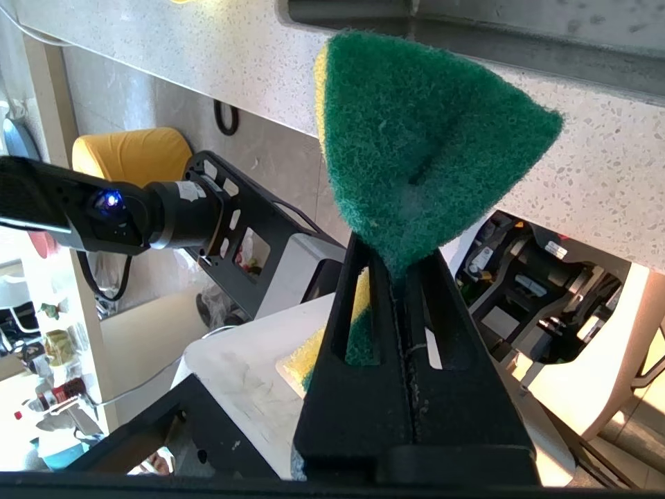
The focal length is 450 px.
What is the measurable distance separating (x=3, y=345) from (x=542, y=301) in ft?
14.610

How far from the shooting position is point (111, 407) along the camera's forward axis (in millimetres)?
1591

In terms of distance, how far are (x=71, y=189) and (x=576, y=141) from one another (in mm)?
454

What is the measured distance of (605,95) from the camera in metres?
0.273

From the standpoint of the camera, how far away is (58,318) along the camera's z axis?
1.568 metres

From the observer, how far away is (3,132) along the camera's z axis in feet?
4.088

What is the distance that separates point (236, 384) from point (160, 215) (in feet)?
1.049

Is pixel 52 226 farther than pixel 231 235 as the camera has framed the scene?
No

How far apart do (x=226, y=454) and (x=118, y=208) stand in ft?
1.119

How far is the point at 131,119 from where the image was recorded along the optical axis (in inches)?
108.30

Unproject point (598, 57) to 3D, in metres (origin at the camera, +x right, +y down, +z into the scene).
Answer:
(0.231, -0.167, 0.379)

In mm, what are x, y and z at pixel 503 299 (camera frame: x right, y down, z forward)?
(393, 116, 1018)

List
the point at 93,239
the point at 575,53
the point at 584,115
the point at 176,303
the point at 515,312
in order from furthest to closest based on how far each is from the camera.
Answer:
the point at 176,303
the point at 515,312
the point at 93,239
the point at 575,53
the point at 584,115

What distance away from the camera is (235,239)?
60.3 centimetres

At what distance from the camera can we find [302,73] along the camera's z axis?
0.445m

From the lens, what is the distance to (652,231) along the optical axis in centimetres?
27.7

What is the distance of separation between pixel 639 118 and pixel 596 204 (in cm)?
5.9

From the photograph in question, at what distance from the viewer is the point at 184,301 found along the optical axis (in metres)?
2.200

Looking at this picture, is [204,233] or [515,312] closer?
[204,233]

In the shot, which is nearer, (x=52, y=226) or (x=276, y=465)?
(x=276, y=465)

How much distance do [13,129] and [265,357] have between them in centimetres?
118.8

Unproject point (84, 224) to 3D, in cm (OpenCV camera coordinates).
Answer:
(-25.4, -2.5, 46.4)

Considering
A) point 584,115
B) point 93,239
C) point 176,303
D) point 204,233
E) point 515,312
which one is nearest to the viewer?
point 584,115
